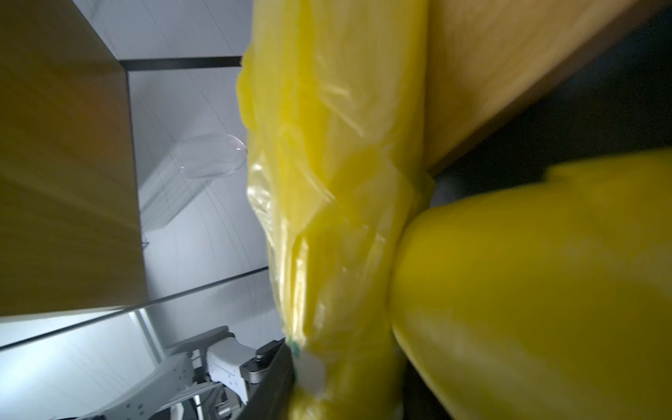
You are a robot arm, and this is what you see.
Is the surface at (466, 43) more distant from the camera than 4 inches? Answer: no
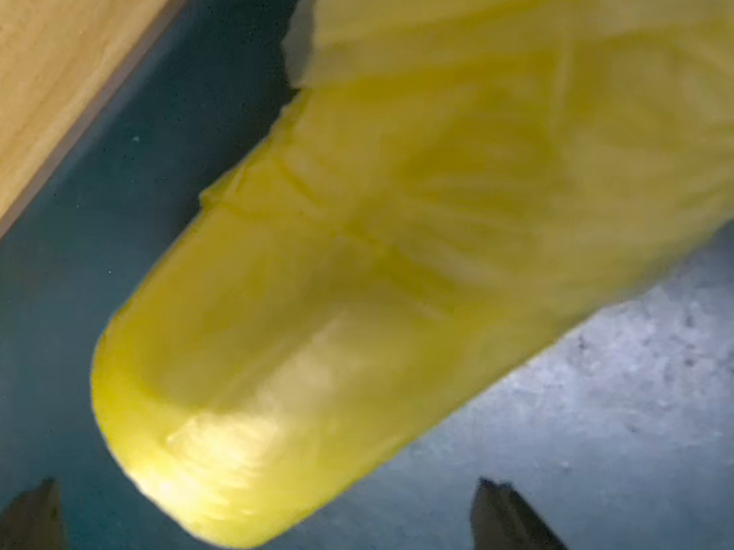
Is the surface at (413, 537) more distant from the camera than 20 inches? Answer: no
